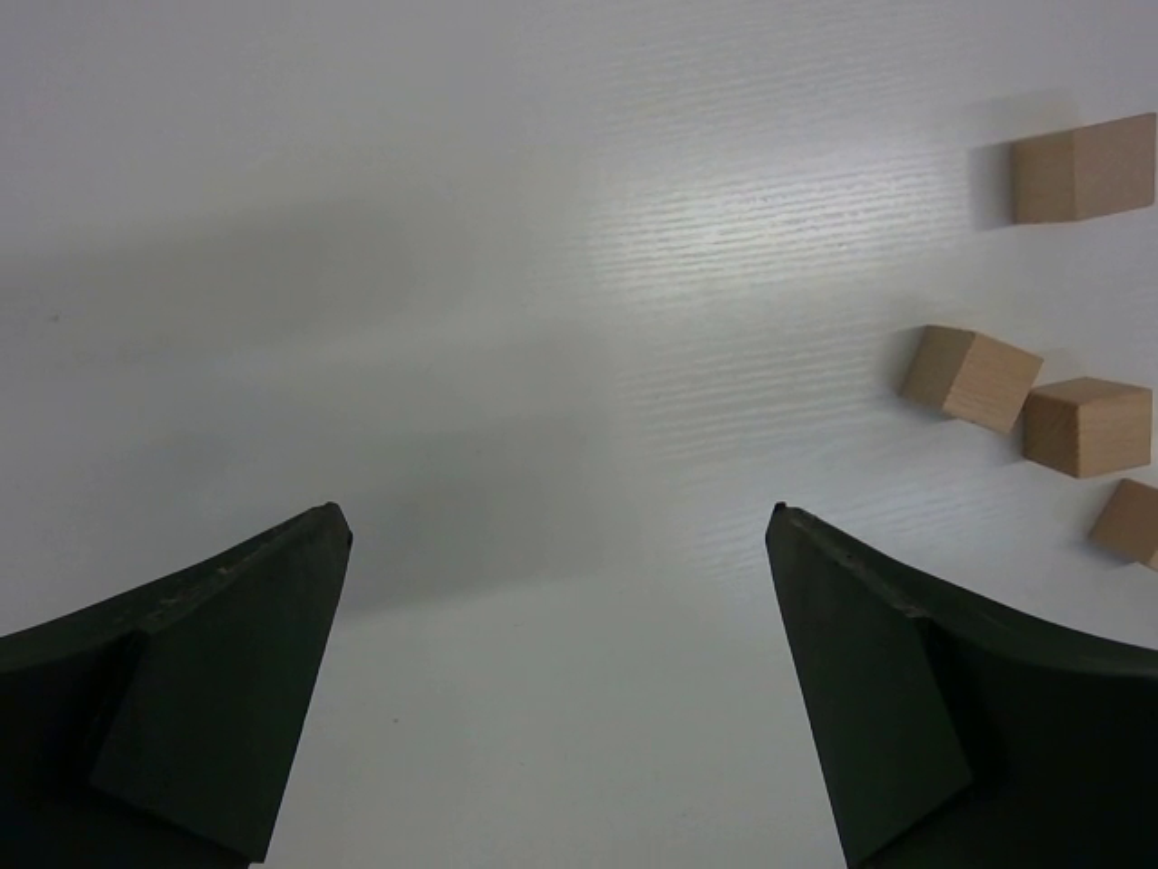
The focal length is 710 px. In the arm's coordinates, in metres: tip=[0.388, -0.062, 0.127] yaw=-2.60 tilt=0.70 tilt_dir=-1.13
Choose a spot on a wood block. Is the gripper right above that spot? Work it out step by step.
Wood block: pixel (1088, 426)
Where the gripper would land: (538, 430)
Offset right in the image ≈ 0.198 m
Offset up in the image ≈ 0.003 m
Image right, in the arm's axes = (cos(yaw), sin(yaw)) = (cos(-2.60), sin(-2.60)) = (-0.857, -0.516)
Image up, in the arm's axes = (-sin(yaw), cos(yaw)) = (0.516, -0.857)
Move = offset right * image right + offset up * image up = 0.198 * (-0.857, -0.516) + 0.003 * (0.516, -0.857) = (-0.168, -0.105) m
Target = tip + move = (0.388, -0.062) + (-0.168, -0.105) = (0.220, -0.167) m
Length of the move = sqrt((-0.168)^2 + (-0.105)^2) = 0.198 m
Lined up (within 0.02 m)? 0.198 >= 0.02, so no
